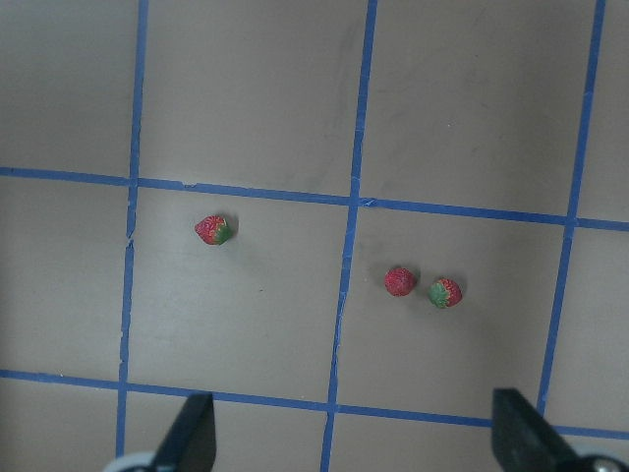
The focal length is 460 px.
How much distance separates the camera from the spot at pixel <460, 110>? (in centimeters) It's roughly 48.1cm from the lens.
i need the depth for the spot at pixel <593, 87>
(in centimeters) Looks like 47.3cm.
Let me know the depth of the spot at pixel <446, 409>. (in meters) That's 0.514m.
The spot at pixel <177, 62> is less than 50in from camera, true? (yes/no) Yes
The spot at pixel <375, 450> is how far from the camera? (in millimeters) The spot at pixel <375, 450> sits about 521mm away.
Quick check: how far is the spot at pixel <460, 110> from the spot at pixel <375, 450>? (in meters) Straight line: 0.389m.
